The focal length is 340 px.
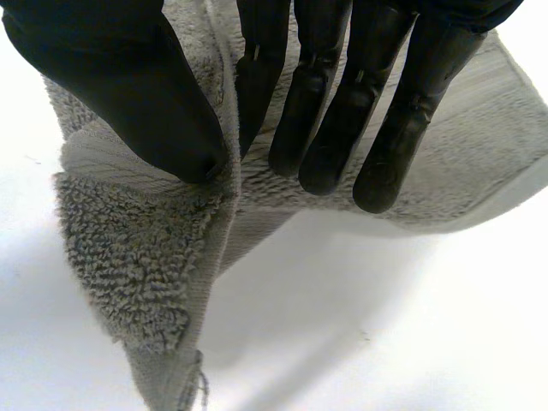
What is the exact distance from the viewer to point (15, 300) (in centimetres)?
13.6

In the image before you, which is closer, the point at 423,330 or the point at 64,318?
the point at 64,318

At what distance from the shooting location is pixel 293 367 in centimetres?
15.4

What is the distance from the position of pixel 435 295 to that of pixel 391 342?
3.7 cm

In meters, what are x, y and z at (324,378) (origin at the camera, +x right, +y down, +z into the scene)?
(0.025, 0.081, 0.156)

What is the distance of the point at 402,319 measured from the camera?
0.564ft

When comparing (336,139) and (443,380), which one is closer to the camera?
(336,139)

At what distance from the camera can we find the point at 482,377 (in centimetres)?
17.7

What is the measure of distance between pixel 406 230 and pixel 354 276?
39 millimetres

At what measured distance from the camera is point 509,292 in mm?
193

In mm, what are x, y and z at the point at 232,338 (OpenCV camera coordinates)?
(-17, 61, 150)

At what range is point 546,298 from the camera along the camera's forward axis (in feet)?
0.653

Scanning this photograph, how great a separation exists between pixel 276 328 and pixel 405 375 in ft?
0.230

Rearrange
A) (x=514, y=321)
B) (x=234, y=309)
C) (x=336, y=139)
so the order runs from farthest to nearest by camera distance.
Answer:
(x=514, y=321)
(x=234, y=309)
(x=336, y=139)

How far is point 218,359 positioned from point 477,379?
0.447 feet

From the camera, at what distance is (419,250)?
0.181m

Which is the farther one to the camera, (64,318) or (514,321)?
(514,321)

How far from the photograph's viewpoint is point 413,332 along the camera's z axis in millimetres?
172

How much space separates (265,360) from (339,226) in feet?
0.239

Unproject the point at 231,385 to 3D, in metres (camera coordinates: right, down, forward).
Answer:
(-0.017, 0.080, 0.147)

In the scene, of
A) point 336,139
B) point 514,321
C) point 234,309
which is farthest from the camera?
point 514,321

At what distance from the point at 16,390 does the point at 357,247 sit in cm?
15.8

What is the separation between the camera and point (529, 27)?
10.59 inches
